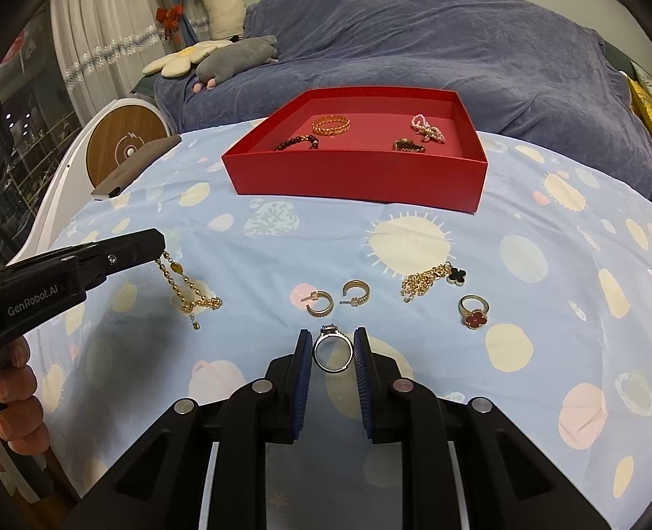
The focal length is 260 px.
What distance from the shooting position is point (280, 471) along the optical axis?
10.3cm

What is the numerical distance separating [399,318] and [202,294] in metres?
0.145

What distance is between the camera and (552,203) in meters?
0.188

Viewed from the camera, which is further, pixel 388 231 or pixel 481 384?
pixel 388 231

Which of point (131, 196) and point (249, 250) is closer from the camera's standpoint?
point (249, 250)

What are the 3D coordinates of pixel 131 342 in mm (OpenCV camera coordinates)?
(-161, 63, 165)

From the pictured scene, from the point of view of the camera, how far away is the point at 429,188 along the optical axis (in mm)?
193

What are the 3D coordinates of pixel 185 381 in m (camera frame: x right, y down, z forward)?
(-0.092, 0.076, 0.142)

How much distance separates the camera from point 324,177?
21.8 centimetres

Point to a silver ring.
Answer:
(332,354)

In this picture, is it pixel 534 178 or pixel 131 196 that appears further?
pixel 131 196

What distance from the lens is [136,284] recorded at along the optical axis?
20.6cm

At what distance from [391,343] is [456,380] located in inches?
1.73

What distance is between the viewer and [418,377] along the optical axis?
12.6 cm

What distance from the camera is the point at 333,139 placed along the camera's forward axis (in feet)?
1.052

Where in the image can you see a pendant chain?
[430, 278]

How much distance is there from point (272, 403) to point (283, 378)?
0.012 metres

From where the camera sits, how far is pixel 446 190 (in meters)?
0.188

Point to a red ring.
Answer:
(473,312)

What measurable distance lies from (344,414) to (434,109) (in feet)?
1.332
